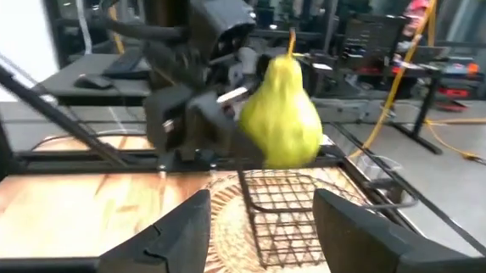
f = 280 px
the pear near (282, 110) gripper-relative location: Right: 1.7 centimetres, up: 1.7 centimetres and forward: 8.6 centimetres
